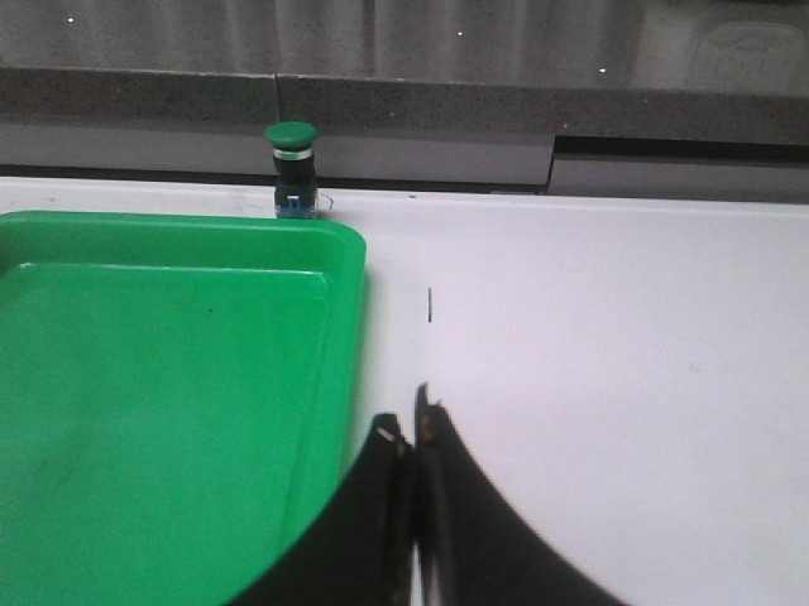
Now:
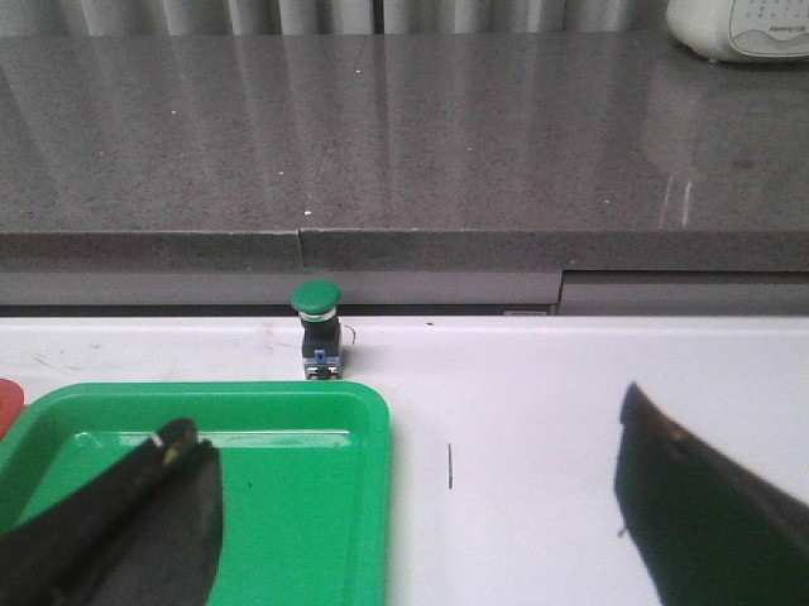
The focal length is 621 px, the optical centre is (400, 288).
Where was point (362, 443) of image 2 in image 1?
[333, 279]
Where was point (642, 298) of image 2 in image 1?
[636, 178]
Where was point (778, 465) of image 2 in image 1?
[779, 314]
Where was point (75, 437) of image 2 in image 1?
[20, 267]
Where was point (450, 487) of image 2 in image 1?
[430, 321]
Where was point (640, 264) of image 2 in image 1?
[636, 131]
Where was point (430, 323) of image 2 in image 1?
[413, 197]
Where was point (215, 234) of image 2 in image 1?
[185, 75]
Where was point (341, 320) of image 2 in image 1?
[319, 186]
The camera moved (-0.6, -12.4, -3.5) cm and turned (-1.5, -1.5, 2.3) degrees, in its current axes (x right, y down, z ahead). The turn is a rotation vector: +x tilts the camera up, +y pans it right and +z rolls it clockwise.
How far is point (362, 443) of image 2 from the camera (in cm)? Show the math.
Same point in image 1: (333, 279)
Lens distortion: small
Corrected for the turn = (333, 279) rotated by (1.5, 1.5, -2.3) degrees = (349, 265)
Shift in y = 265 - 443 = -178 px
Pixels from centre = 265 - 288 = -23 px
Depth = (focal length * move down - pixels from centre * move ahead) / shift = (621 * (-12.4) - (-23) * (-3.5)) / (-178) = (-7700.4 - 80.5) / (-178) = -7780.9 / (-178) = 43.7 cm
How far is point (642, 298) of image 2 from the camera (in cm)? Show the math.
Same point in image 1: (636, 178)
Lens distortion: small
Corrected for the turn = (636, 178) rotated by (1.5, 1.5, -2.3) degrees = (651, 150)
Shift in y = 150 - 298 = -148 px
Pixels from centre = 150 - 288 = -138 px
Depth = (focal length * move down - pixels from centre * move ahead) / shift = (621 * (-12.4) - (-138) * (-3.5)) / (-148) = (-7700.4 - 483) / (-148) = -8183.4 / (-148) = 55.3 cm
